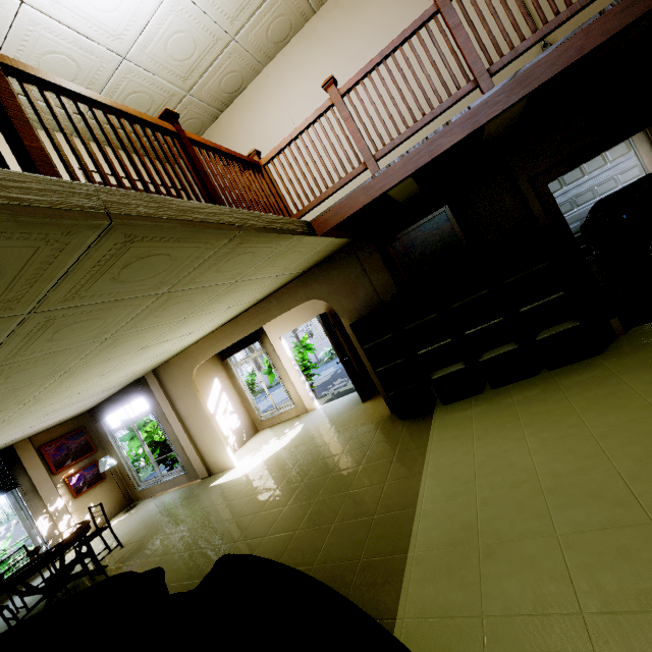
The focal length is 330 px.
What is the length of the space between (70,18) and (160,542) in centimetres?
693

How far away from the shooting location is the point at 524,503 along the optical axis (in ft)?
8.02

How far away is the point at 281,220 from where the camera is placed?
3.11m

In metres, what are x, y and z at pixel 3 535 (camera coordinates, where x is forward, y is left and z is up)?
(11.70, 11.58, -7.52)

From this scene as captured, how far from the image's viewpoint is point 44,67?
3.57 meters

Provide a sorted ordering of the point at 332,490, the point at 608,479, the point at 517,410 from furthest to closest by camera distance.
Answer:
the point at 332,490 → the point at 517,410 → the point at 608,479

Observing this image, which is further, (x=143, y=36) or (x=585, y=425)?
(x=143, y=36)

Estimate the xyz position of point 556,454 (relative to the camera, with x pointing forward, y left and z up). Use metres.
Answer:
(2.74, -1.94, -1.08)

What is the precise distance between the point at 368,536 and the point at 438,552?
747mm

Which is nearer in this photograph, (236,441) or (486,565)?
(486,565)

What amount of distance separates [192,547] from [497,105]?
6.30 m

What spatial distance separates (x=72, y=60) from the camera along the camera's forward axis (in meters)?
3.64

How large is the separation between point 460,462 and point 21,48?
6126 mm

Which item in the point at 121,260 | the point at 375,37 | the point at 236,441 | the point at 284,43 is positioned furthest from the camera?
the point at 236,441

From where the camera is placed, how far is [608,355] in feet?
12.5

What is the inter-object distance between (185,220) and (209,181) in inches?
38.2

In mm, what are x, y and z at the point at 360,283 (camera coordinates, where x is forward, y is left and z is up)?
(5215, -546, 676)

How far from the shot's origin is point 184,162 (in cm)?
266

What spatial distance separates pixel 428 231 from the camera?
15.1ft

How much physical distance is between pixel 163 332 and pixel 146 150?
264cm

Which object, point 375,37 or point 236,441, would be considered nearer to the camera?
point 375,37

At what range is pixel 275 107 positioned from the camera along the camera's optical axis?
5117 mm

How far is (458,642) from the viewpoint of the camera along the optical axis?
5.90 ft
